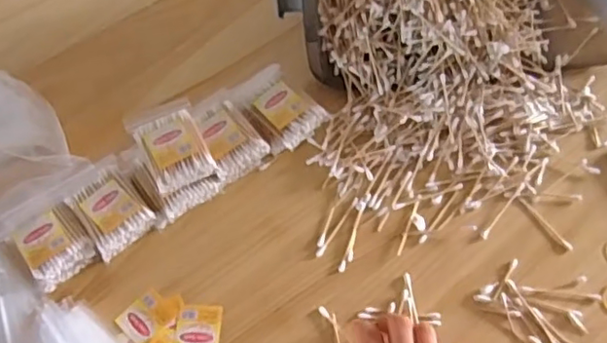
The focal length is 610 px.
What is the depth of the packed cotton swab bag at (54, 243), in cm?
56.3
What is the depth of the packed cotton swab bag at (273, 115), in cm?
63.1
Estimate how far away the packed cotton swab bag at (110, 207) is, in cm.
58.0
